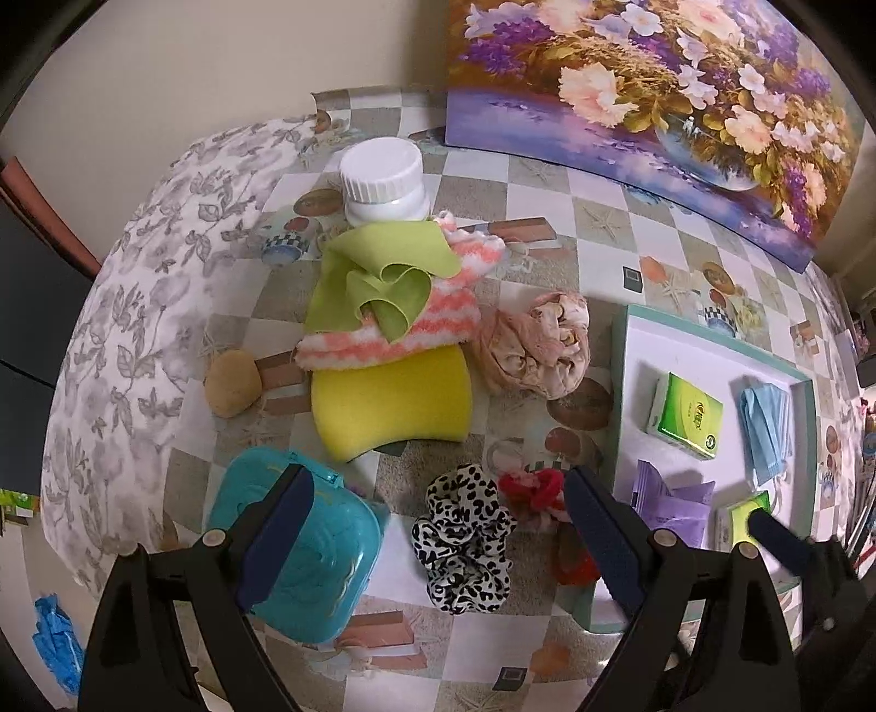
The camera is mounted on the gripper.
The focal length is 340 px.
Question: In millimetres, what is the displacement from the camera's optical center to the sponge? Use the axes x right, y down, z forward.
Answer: (-26, 16, 197)

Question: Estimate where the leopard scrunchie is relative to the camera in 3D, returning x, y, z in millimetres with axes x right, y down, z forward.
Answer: (16, 93, 175)

